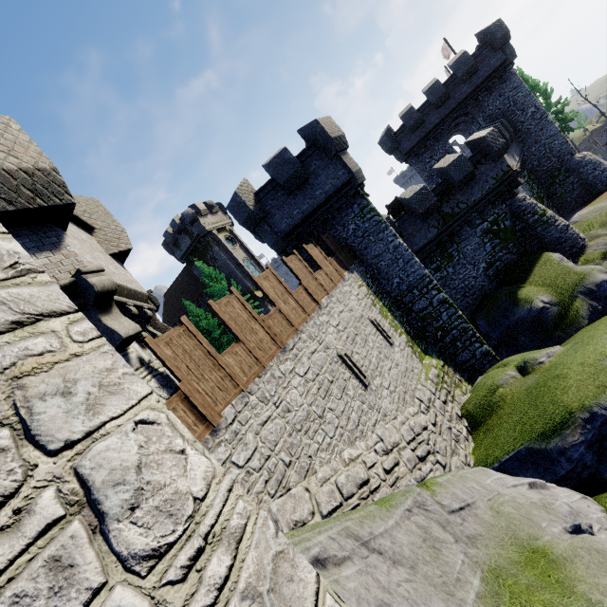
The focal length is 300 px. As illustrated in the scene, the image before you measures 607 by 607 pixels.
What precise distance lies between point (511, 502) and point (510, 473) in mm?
5840

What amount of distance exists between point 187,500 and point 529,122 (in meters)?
34.6

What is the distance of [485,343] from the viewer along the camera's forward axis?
53.7 ft

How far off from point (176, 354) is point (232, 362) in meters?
1.32

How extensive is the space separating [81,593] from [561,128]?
52.7 m

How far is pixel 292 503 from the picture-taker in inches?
242

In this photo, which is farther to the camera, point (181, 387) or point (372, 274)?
point (372, 274)

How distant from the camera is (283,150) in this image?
14.7 metres

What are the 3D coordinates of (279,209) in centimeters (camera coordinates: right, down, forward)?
(-123, -479, 1541)

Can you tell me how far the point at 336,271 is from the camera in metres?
13.4

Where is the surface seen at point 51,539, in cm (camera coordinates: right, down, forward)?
(-93, 87, 112)

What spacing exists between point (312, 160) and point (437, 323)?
35.1 ft

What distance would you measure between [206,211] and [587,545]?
42627mm

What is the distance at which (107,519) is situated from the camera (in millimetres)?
1246

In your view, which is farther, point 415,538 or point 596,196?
point 596,196

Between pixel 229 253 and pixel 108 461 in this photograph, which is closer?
pixel 108 461

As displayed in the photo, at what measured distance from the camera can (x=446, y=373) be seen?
14.8m

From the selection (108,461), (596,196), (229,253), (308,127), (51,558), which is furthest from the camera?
(229,253)

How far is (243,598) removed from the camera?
1.41 metres

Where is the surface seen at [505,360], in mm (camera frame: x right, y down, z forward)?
(10102, 2863, 15141)

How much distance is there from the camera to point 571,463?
9.20m

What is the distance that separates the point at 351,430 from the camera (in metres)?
8.68

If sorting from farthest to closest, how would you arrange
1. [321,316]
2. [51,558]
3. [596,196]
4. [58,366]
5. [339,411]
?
1. [596,196]
2. [321,316]
3. [339,411]
4. [58,366]
5. [51,558]
